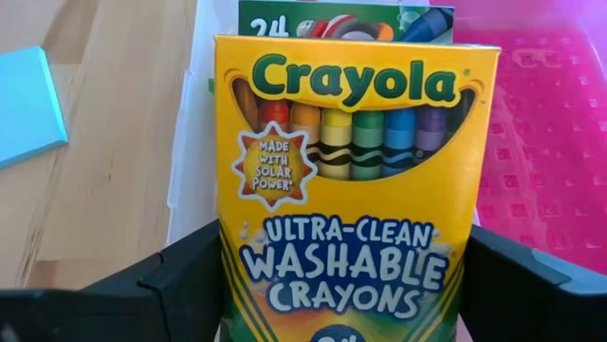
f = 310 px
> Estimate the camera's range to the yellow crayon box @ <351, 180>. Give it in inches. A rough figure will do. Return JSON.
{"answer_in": 3}
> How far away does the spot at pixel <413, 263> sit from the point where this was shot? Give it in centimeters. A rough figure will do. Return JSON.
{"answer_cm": 8}
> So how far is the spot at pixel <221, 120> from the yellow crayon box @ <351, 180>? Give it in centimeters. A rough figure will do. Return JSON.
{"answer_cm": 3}
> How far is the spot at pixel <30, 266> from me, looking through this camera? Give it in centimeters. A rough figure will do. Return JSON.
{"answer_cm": 15}
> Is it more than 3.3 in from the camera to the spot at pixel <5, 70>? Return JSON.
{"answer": true}
